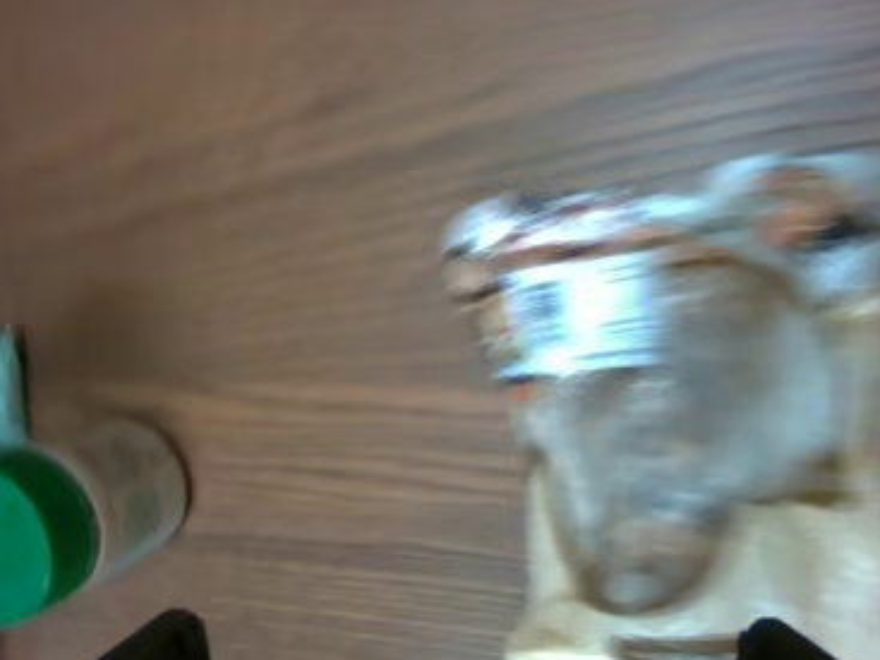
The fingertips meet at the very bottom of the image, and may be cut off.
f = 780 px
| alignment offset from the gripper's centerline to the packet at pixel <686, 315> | Right: 65 millimetres and down: 22 millimetres |
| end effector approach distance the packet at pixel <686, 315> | 177 millimetres |
